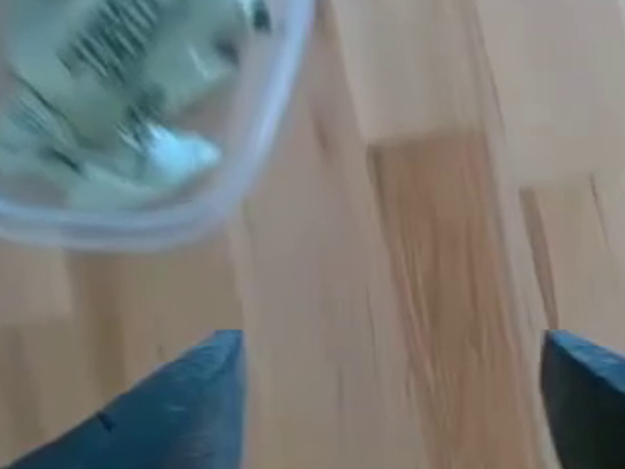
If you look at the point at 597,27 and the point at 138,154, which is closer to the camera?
the point at 138,154

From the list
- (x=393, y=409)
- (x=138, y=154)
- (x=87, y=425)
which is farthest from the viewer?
(x=393, y=409)

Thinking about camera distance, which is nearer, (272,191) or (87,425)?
(87,425)

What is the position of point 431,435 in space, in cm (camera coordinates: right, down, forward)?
(3.5, 5.8, 18.7)

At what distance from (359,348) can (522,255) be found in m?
0.056

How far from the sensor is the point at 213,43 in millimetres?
179

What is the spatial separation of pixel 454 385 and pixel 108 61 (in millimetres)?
129

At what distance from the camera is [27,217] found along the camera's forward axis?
0.182m

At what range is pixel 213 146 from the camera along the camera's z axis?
18.6 centimetres

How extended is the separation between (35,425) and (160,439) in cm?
12.6

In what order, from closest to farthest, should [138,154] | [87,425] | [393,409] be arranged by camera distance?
[87,425] → [138,154] → [393,409]

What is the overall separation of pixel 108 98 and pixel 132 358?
0.070 m

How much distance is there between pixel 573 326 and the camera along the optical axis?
19.4 cm

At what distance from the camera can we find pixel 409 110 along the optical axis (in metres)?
0.194

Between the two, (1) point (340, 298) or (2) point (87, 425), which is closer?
(2) point (87, 425)

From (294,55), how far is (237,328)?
80 mm

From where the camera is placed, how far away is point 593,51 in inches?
7.92

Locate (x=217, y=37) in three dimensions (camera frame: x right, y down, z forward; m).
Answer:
(-0.025, -0.053, 0.178)

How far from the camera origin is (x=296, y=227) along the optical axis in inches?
7.42

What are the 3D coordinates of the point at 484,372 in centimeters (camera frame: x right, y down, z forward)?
(5.1, 4.1, 19.0)

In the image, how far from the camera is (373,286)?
18.9cm

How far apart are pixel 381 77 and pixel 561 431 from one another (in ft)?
0.411

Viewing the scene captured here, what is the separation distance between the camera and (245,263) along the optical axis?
7.34 inches
